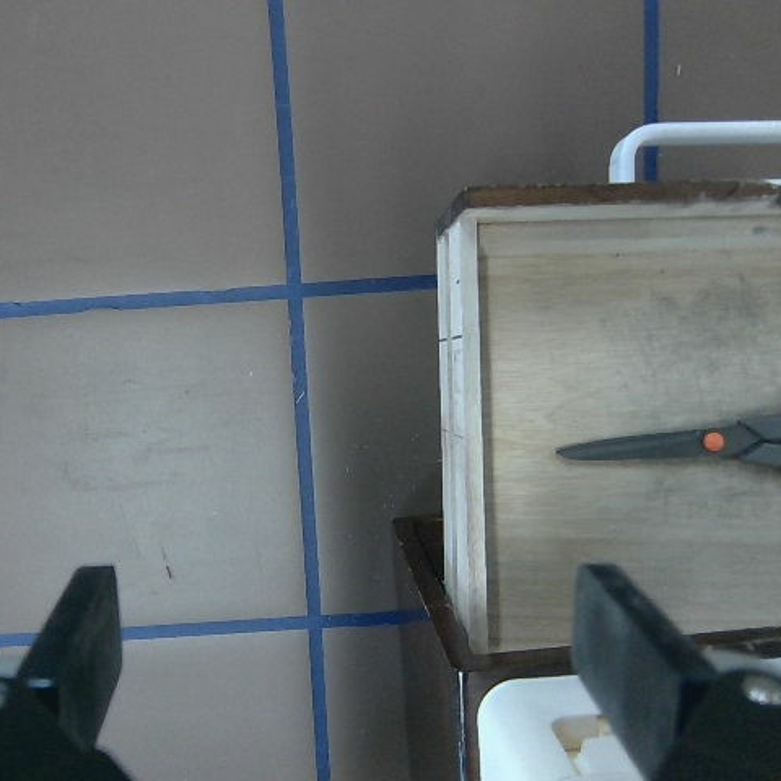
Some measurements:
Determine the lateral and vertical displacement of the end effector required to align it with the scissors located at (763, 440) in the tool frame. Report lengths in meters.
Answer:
Shift 0.230 m right and 0.037 m down.
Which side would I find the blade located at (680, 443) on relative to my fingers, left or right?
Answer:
Easy: right.
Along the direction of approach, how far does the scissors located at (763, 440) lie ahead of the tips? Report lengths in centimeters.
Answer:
24.0 cm along the approach axis.
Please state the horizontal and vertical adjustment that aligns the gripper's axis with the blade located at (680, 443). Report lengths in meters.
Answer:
Move 0.188 m right and 0.040 m down.
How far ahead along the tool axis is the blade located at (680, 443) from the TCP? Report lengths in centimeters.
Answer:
About 24.2 cm, forward only.
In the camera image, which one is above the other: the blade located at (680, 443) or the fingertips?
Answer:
In the camera image, the blade located at (680, 443) is above the fingertips.
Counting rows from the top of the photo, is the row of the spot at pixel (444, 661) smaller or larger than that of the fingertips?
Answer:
The row number is larger for the spot at pixel (444, 661).
